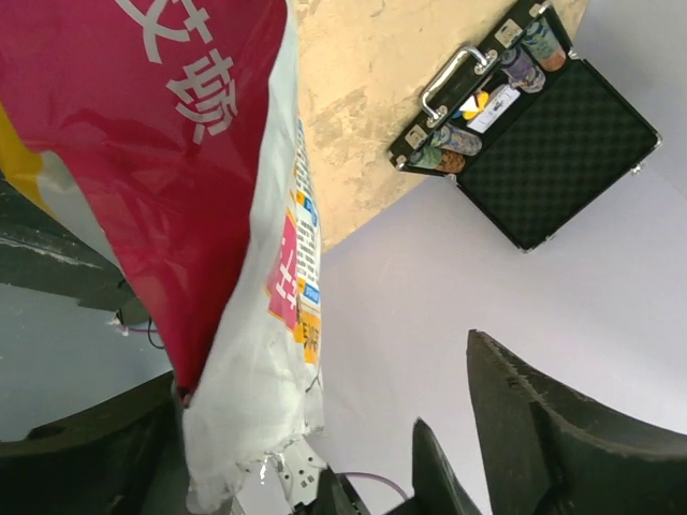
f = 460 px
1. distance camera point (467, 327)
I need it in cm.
Point (467, 327) sits about 85.3 cm away.
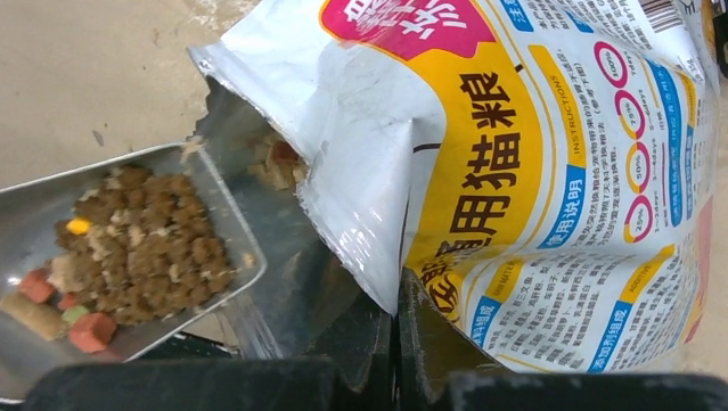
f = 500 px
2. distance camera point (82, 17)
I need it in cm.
Point (82, 17) sits about 41.6 cm away.
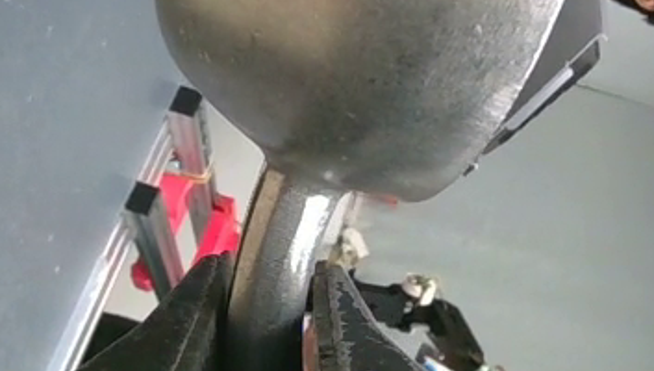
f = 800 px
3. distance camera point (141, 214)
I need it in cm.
Point (141, 214) sits about 75.4 cm away.
